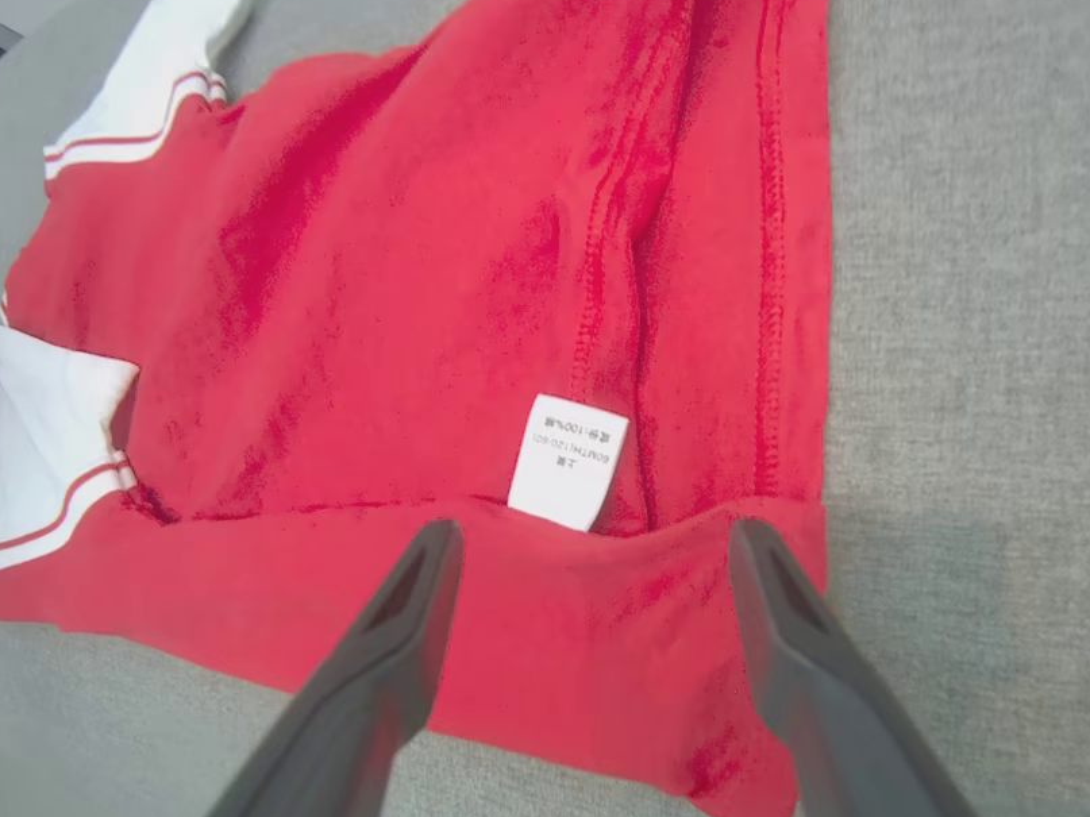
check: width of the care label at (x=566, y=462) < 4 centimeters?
Yes
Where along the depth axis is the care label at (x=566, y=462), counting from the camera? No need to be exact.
From the lens, the care label at (x=566, y=462) is about 0.17 meters away.
